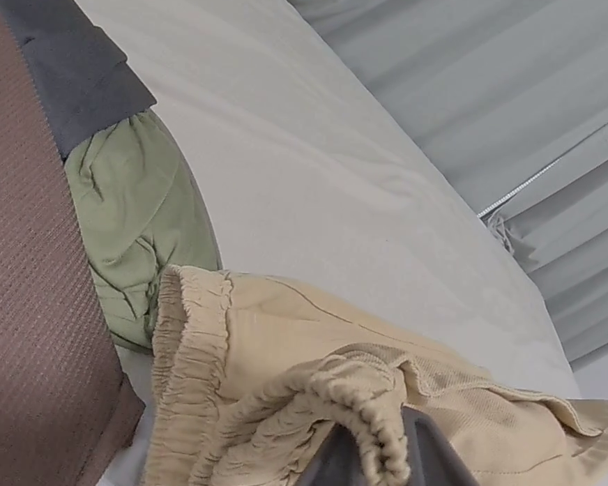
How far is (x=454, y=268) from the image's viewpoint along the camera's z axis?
0.65 meters

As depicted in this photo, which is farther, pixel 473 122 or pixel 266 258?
pixel 473 122

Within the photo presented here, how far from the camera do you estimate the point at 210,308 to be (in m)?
0.17

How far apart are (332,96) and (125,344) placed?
632mm

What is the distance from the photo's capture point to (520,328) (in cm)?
79.2

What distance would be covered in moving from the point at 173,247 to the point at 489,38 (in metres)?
1.09

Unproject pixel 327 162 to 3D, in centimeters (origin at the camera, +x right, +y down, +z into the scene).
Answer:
(2.9, -10.8, 47.5)

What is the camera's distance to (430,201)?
0.80m

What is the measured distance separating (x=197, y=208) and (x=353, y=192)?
300mm

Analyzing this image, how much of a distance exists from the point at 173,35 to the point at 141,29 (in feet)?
0.15

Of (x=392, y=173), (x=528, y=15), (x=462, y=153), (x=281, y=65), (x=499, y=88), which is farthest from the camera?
(x=462, y=153)

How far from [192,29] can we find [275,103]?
5.58 inches

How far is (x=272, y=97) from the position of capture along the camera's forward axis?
1.534 feet

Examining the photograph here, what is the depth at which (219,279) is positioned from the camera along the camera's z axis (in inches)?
7.60

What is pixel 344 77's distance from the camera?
874 mm

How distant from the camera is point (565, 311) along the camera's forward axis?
4.778 feet

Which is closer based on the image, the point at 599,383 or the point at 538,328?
the point at 538,328

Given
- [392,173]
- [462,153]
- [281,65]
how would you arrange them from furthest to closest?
[462,153]
[392,173]
[281,65]

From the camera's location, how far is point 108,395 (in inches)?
5.34

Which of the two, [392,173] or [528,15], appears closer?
[392,173]

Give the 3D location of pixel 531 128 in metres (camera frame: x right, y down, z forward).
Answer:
(0.753, -0.387, 1.019)

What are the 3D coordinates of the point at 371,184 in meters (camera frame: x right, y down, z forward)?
(0.105, -0.093, 0.559)

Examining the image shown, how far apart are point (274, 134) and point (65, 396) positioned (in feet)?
1.15
